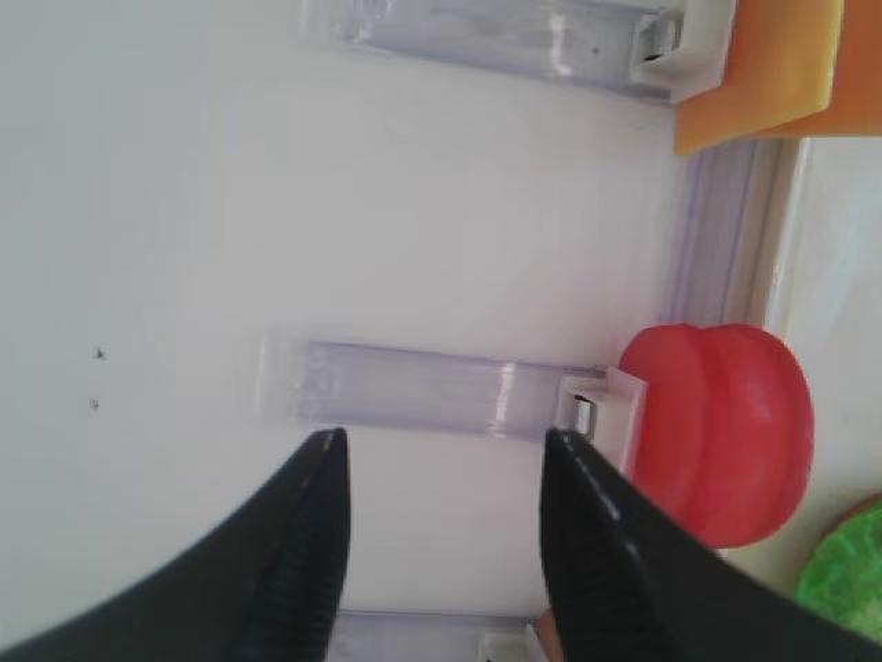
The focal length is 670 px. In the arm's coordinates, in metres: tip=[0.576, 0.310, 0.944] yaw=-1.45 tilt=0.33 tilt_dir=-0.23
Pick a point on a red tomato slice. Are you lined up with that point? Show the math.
Red tomato slice: at (666, 355)
Where the gripper would land: (397, 341)
Gap right in the picture ≈ 0.094 m
Gap up in the picture ≈ 0.000 m
Picture right, in the arm's axes = (cos(yaw), sin(yaw)) = (cos(-1.45), sin(-1.45)) = (0.121, -0.993)
Picture up, in the arm's axes = (-sin(yaw), cos(yaw)) = (0.993, 0.121)
Move = gap right × picture right + gap up × picture up = 0.094 × (0.121, -0.993) + 0.000 × (0.993, 0.121) = (0.011, -0.093) m
New position = tip + move = (0.576, 0.310) + (0.011, -0.093) = (0.587, 0.217) m
Length of the move = √(0.011² + (-0.093)²) = 0.094 m
Lined up (within 0.02 m)? 0.094 ≥ 0.02, so no
